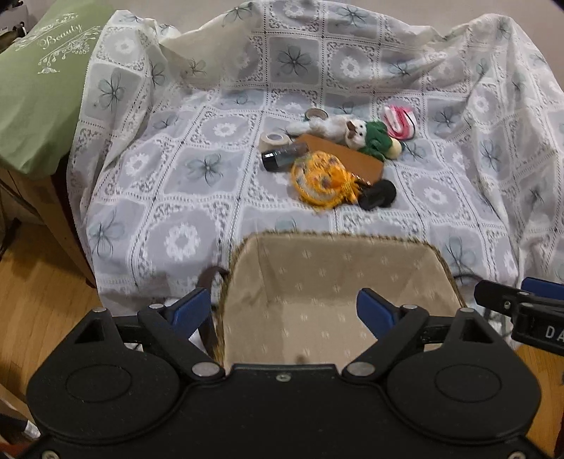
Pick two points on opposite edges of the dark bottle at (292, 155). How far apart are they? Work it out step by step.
Physical size ≈ 6.7 cm
Opposite edges: (263, 165), (308, 150)
Apparent size = sqrt((308 - 263)^2 + (165 - 150)^2) = 47 px
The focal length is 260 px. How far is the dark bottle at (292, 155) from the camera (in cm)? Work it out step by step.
Distance from the camera = focal length * physical size / apparent size = 260 * 6.7 / 47 = 37.1 cm
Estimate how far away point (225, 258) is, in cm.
28.5
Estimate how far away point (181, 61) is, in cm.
47.0
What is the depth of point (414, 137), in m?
0.504
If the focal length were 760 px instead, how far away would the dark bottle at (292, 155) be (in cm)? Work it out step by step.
Distance from the camera = focal length * physical size / apparent size = 760 * 6.7 / 47 = 108.3 cm
